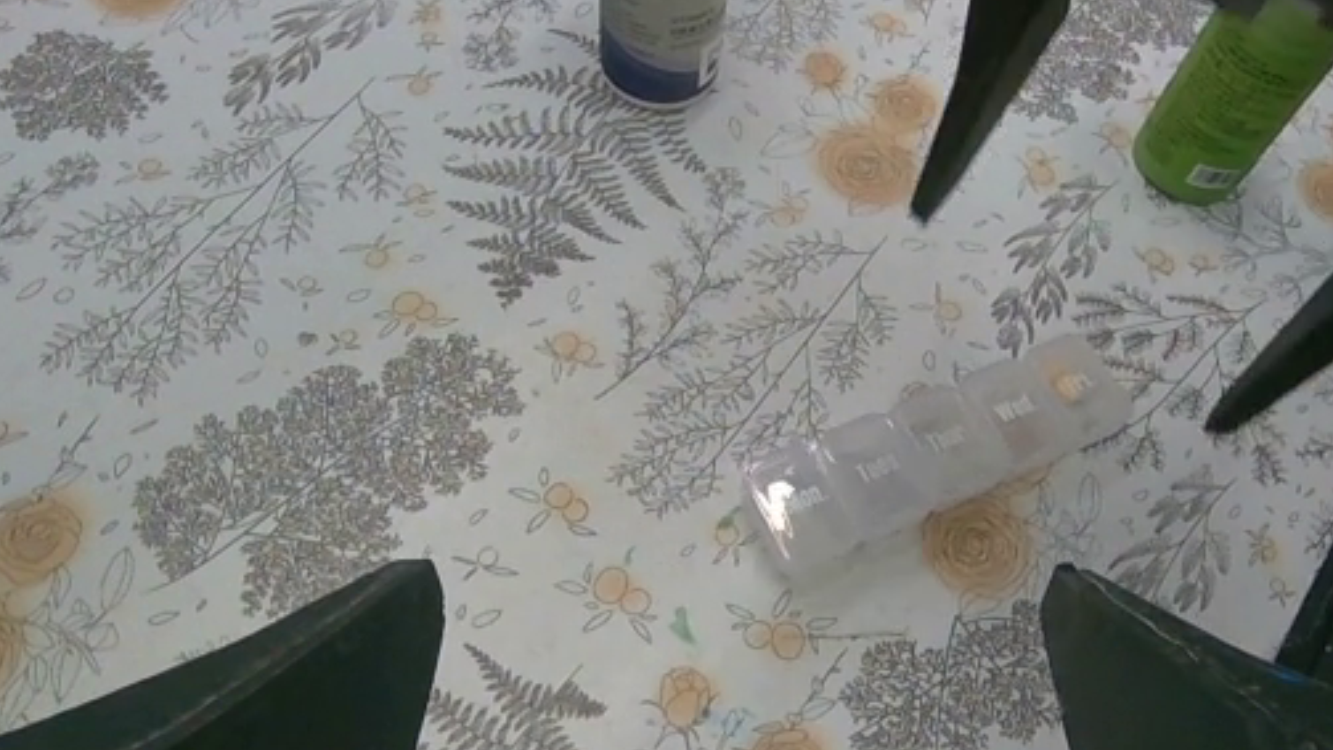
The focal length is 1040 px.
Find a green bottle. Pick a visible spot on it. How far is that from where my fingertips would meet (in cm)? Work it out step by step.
Where the fingertips would meet: at (743, 591), depth ≈ 14.9 cm
Green bottle: at (1246, 72), depth ≈ 39.1 cm
Ahead = object depth − fingertip depth = 39.1 − 14.9 = 24.2 cm
Right of the fingertips ≈ 18.9 cm
Down from the fingertips ≈ -16.7 cm
Total distance = √(ahead² + right² + down²) = √(24.2² + 18.9² + (-16.7)²) = 35.0 cm
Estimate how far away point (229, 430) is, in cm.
35.0
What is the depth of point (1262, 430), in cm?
40.4
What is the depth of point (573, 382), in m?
0.374
